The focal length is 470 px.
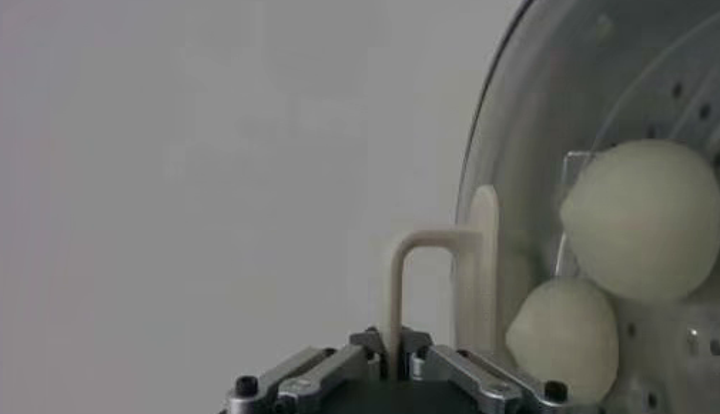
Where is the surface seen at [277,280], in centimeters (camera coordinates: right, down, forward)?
(-9.2, 8.2, 52.5)

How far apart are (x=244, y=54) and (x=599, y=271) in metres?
0.44

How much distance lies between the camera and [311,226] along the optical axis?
531mm

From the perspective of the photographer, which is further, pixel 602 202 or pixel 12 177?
pixel 12 177

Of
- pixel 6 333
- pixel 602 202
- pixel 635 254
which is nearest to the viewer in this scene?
pixel 635 254

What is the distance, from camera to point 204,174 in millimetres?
529

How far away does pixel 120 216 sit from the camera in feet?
1.69

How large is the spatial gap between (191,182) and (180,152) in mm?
35

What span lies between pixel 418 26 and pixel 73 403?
1.856 feet

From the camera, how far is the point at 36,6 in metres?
0.52

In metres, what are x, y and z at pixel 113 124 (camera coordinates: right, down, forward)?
(-0.268, -0.089, 0.517)

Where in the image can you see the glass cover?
(539, 86)

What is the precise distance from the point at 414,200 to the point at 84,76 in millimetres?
385

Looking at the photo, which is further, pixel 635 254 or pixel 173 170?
pixel 173 170

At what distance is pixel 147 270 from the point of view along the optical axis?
518mm

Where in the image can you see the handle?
(399, 277)

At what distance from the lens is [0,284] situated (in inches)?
19.56

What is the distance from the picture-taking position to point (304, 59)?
539 millimetres

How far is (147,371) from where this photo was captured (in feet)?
1.67
